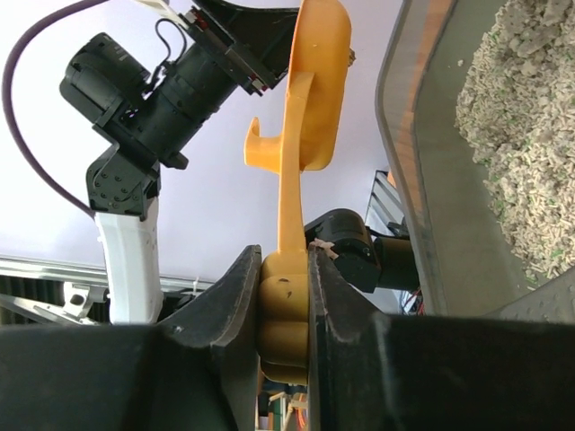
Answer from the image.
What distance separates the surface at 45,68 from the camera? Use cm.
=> 65.4 cm.
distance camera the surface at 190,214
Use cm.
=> 77.4 cm.
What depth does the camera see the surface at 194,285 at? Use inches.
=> 32.7 in.
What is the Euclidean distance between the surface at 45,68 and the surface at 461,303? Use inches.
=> 28.9 in.
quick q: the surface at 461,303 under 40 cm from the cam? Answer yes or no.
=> Yes.
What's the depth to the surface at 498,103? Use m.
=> 0.353 m.
